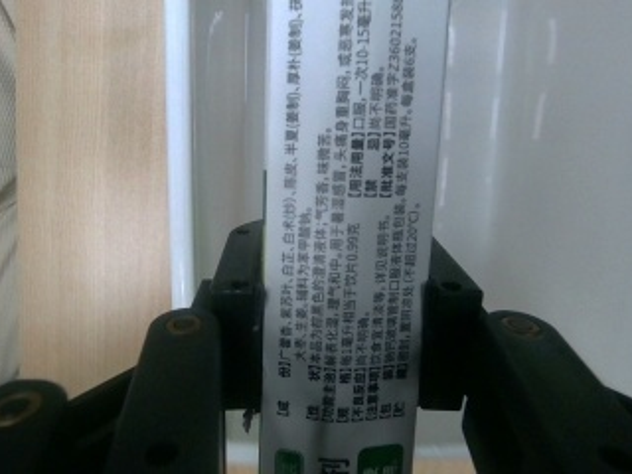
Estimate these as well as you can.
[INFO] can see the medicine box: Yep
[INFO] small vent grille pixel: Can't see any small vent grille
